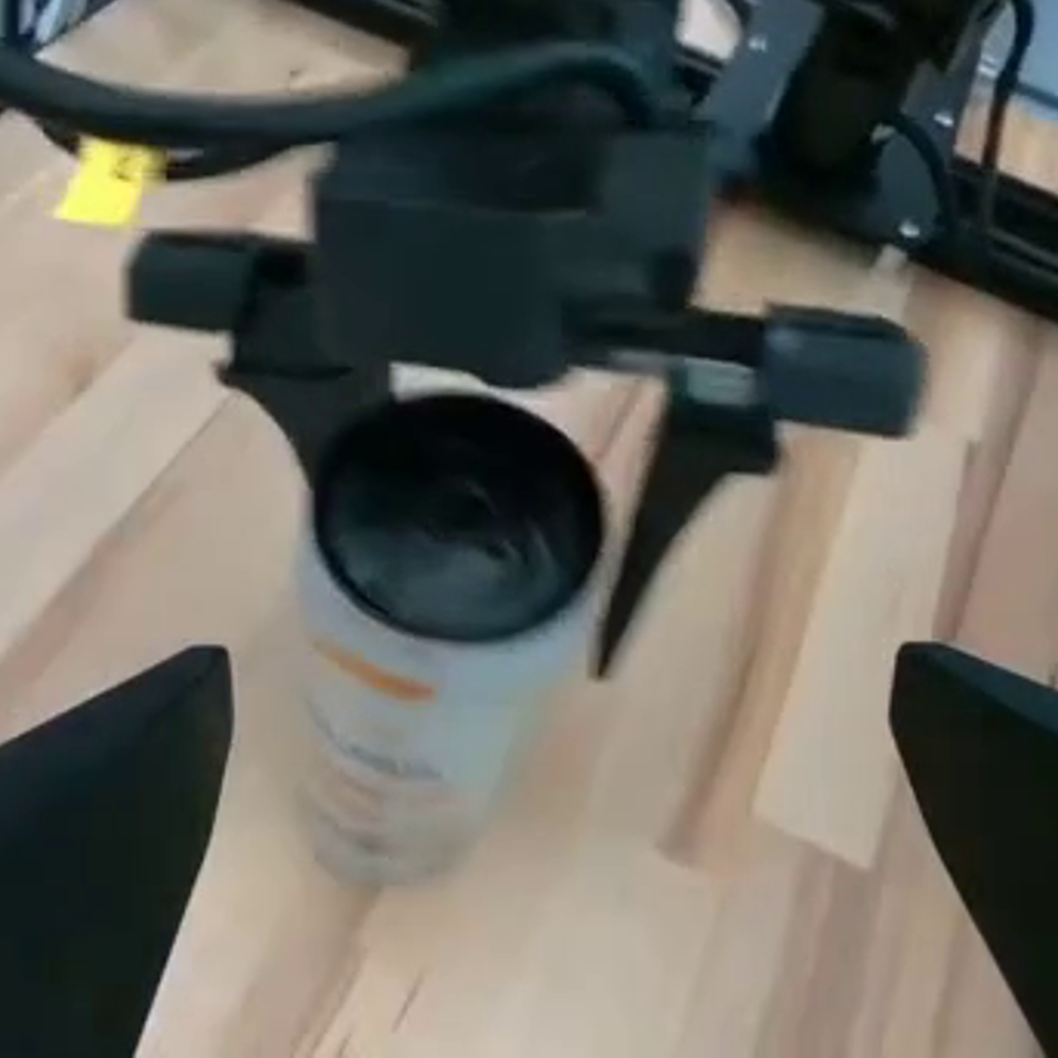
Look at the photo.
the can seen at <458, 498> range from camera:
223 mm
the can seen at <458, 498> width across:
61 mm
